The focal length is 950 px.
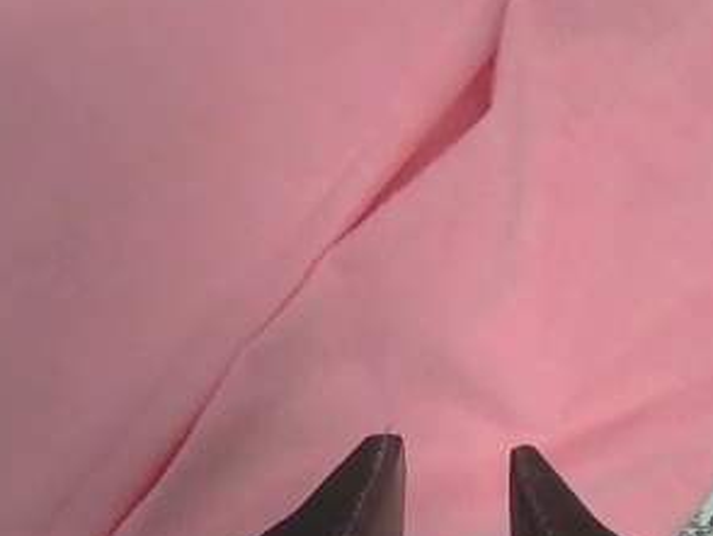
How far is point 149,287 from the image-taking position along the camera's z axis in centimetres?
18.8

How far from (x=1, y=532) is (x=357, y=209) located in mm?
98

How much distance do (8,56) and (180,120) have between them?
30 mm

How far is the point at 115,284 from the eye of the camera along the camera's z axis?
0.187 m

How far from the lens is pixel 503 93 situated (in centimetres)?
18.6

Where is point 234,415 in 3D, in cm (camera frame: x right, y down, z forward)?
(-2.5, 3.0, 19.7)

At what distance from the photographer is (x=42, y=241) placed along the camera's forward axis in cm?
18.3

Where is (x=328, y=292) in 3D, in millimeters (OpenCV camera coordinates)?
(-5, 5, 193)

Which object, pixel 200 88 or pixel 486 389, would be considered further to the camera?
pixel 486 389

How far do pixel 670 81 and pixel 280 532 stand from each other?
0.430 feet

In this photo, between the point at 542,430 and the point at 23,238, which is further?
the point at 542,430

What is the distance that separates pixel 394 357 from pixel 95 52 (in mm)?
81

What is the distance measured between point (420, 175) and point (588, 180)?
0.115 ft

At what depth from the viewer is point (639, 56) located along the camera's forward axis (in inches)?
7.40

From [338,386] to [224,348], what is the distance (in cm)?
2.5

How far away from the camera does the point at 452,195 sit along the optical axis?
191mm

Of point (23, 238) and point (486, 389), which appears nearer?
point (23, 238)

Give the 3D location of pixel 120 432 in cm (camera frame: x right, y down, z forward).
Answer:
(-4.7, 3.3, 19.5)

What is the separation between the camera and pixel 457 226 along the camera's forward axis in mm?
193

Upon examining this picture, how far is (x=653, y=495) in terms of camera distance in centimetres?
21.7

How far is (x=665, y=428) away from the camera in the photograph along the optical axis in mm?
212
